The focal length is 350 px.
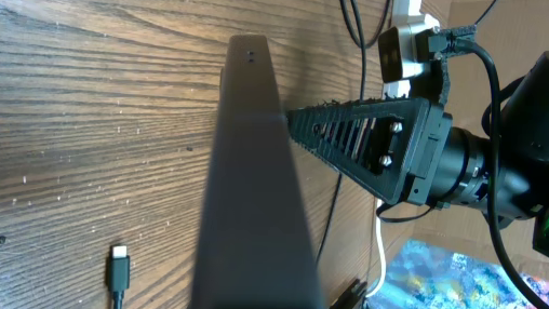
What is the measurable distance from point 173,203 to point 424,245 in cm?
89.4

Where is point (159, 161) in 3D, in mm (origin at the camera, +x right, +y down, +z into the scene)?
(-74, 5, 222)

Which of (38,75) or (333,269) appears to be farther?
(333,269)

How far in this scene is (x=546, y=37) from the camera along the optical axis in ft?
2.49

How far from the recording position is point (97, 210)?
19.2 centimetres

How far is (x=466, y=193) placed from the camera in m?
0.27

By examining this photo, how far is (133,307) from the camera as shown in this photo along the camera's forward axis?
0.740ft

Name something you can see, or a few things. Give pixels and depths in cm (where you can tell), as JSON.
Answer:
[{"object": "socket strip", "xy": [406, 0], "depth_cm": 50.9}, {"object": "phone", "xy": [254, 186]}]

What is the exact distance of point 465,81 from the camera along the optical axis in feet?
2.80

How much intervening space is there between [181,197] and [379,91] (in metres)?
0.39

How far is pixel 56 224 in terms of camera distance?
0.570 ft

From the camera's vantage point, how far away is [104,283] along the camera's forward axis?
0.667 ft

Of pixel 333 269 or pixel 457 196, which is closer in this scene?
pixel 457 196

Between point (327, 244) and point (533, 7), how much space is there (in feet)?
2.29

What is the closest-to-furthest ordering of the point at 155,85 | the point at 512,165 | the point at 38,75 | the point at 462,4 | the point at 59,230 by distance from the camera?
the point at 38,75 < the point at 59,230 < the point at 155,85 < the point at 512,165 < the point at 462,4

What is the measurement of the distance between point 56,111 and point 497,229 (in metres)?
0.29

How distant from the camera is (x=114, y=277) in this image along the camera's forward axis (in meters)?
0.20

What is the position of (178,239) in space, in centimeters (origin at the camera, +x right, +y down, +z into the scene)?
(-6.9, 6.1, 24.9)
